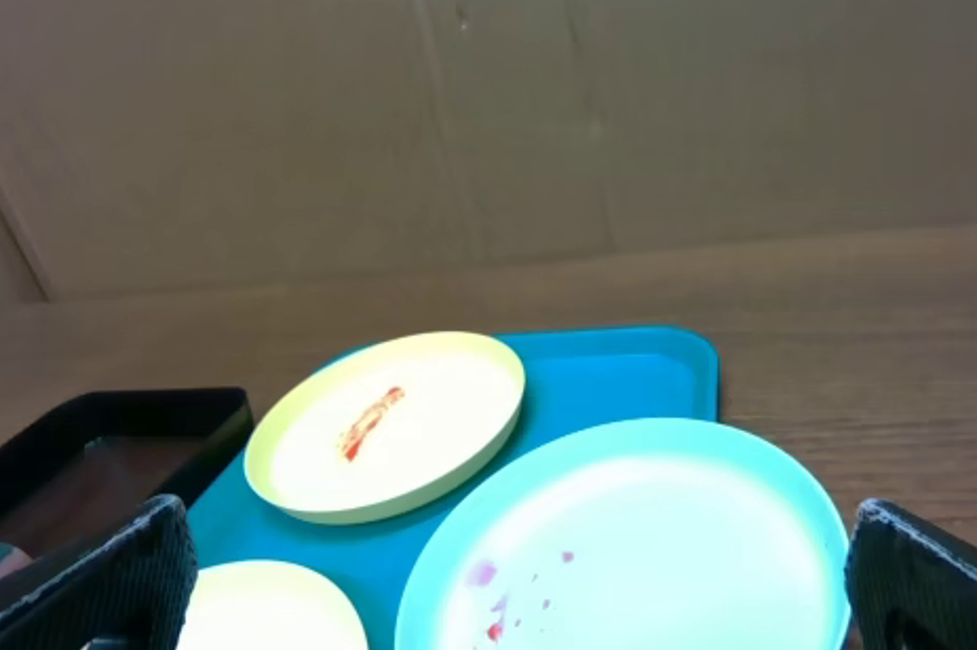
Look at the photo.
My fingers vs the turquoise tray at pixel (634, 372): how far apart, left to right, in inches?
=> right 2.9 inches
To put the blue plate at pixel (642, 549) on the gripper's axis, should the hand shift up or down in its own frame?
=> down
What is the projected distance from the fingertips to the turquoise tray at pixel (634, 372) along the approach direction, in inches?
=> 12.3 inches
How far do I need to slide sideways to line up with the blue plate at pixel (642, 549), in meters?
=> right 0.056 meters
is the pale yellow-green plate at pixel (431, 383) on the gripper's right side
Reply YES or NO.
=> NO
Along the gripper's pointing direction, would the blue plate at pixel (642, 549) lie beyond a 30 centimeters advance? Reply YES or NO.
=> NO
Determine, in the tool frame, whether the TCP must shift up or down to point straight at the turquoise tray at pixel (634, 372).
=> down
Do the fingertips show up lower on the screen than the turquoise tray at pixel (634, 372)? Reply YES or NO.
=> YES
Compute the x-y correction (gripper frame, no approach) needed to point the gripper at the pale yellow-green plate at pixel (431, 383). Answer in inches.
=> left 2.5 inches, then down 7.7 inches
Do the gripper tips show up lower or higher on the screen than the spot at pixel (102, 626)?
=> higher
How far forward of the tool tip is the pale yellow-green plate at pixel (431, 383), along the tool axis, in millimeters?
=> 342 millimeters
